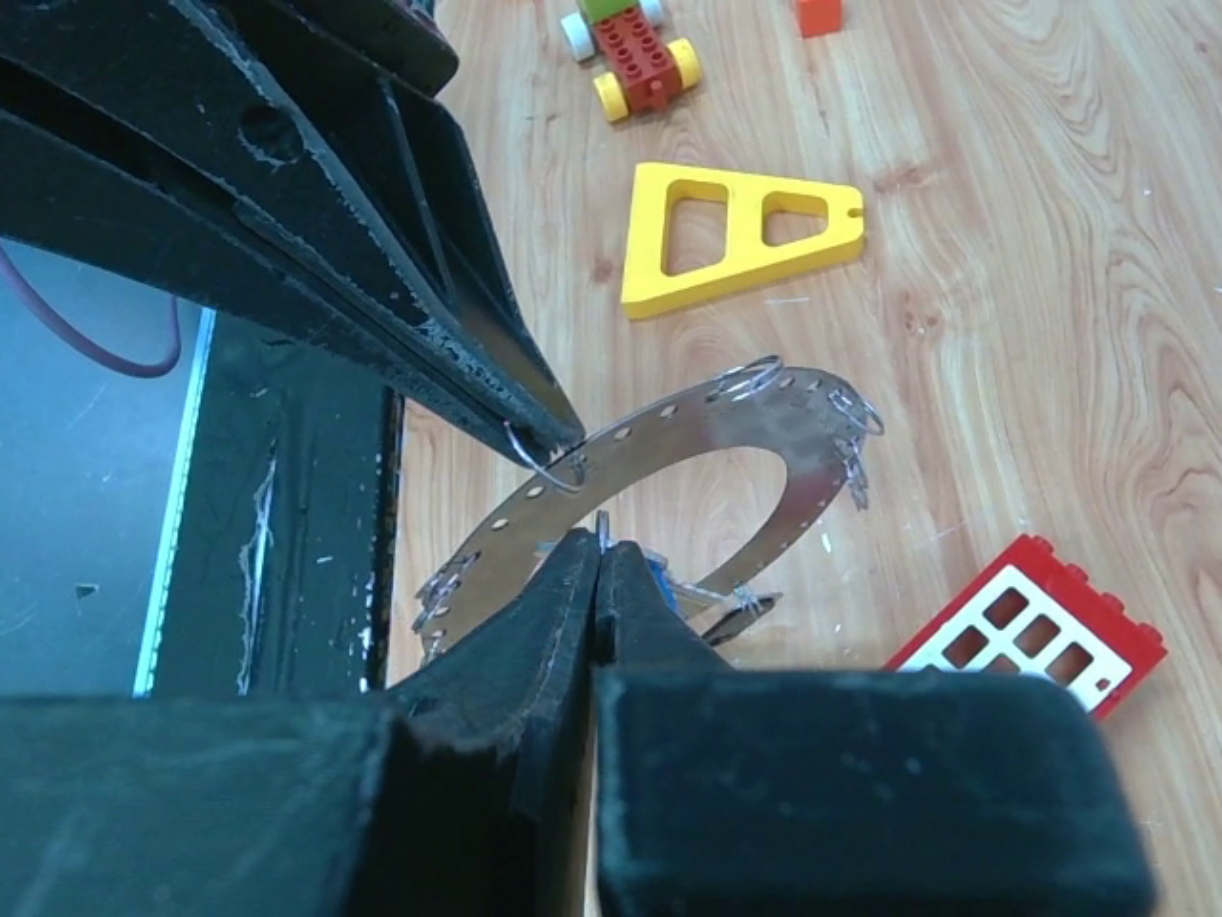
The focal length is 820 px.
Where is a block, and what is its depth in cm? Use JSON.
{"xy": [758, 195], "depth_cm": 43.9}
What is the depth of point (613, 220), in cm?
47.5
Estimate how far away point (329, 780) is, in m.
0.033
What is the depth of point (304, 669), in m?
0.398
